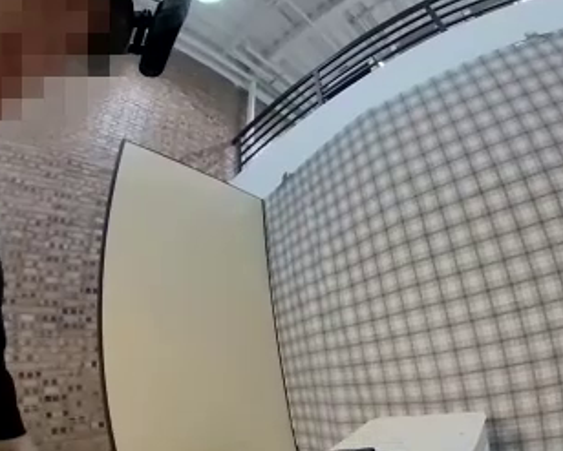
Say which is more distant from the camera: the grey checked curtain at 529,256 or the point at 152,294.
the point at 152,294
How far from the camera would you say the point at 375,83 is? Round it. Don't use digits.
one hundred twenty-six centimetres
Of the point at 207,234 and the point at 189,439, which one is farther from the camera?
the point at 207,234
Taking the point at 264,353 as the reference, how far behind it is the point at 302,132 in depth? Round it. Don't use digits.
twenty-two centimetres
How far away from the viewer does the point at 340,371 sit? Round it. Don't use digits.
one hundred four centimetres
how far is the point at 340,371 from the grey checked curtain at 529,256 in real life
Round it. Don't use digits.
eighty-seven centimetres
